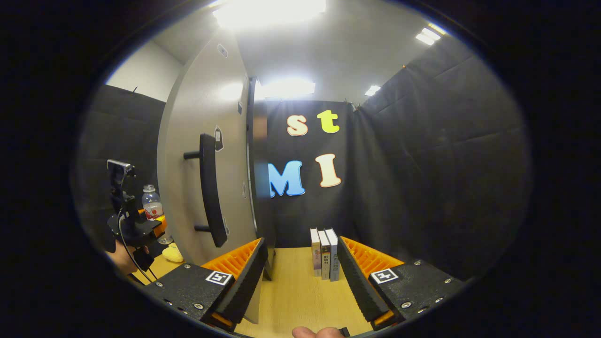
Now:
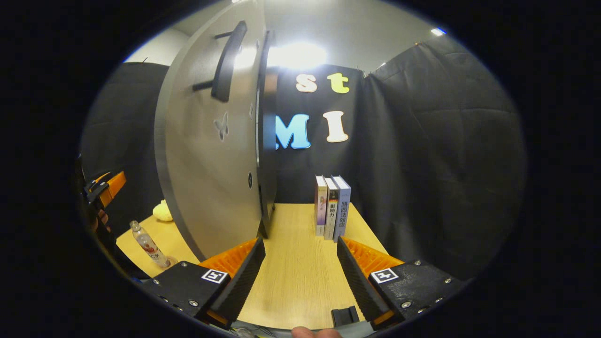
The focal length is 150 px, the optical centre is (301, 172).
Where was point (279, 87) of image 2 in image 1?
[269, 133]
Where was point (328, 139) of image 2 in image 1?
[322, 184]
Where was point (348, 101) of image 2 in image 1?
[339, 141]
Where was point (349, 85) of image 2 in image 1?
[339, 123]
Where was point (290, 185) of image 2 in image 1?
[288, 230]
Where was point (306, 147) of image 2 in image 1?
[301, 193]
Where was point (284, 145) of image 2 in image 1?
[280, 193]
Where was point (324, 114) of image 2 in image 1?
[316, 159]
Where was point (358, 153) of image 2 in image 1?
[352, 195]
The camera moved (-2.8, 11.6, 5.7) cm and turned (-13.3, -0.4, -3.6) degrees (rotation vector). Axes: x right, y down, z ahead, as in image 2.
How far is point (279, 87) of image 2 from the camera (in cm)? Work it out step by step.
In image 1: (269, 133)
Lens distortion: too large to triangulate
Depth ≈ 103.1 cm
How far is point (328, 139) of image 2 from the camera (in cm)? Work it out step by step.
In image 1: (322, 184)
Lens distortion: too large to triangulate
Depth ≈ 102.8 cm
